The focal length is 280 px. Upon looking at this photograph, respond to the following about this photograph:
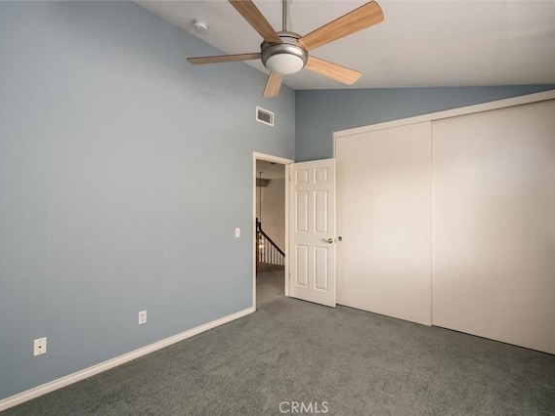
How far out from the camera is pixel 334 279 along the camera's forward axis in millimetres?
3718

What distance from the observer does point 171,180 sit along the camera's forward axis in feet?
9.04

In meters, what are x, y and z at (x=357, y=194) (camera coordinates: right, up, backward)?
(1.07, 0.18, -3.64)

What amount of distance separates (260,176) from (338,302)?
16.0 ft

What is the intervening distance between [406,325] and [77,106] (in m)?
3.81

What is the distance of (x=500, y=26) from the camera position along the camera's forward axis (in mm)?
1792

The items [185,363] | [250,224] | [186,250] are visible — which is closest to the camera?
[185,363]

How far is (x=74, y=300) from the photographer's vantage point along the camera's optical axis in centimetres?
218

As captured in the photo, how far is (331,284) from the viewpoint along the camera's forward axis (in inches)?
147

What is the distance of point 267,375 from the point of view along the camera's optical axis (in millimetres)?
2211

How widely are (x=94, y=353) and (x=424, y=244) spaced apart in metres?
3.36

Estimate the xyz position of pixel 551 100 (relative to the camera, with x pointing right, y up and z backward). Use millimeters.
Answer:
(2501, 984, -2428)

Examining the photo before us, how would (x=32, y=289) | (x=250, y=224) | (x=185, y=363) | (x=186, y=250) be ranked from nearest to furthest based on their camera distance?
(x=32, y=289) → (x=185, y=363) → (x=186, y=250) → (x=250, y=224)

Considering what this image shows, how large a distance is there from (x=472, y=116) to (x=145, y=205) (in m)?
3.40

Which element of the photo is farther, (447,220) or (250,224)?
(250,224)

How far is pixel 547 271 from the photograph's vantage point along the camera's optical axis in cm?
245

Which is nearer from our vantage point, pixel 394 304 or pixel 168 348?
pixel 168 348

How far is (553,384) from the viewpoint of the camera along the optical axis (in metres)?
2.03

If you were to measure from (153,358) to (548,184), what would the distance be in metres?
3.89

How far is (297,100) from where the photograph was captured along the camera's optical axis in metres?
4.21

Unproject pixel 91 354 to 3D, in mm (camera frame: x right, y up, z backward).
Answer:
(-1477, -1171, -2258)

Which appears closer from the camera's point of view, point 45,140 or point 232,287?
point 45,140

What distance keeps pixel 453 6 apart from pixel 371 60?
3.29ft
